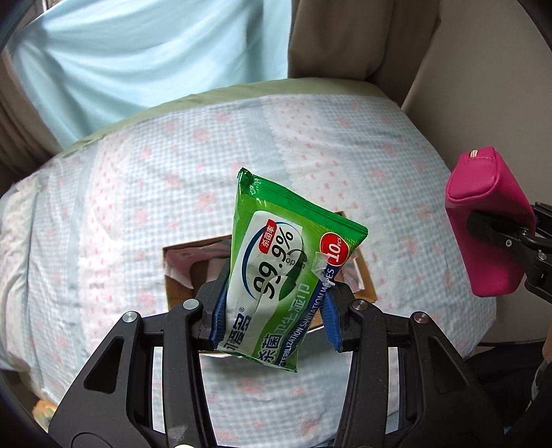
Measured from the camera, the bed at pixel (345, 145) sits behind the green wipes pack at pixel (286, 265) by 45.4 cm.
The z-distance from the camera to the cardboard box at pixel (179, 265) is 34.3 cm.
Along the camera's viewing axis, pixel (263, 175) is 49.3 cm out.
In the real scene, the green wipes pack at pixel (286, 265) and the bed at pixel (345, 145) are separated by 53.2 cm, point to point.
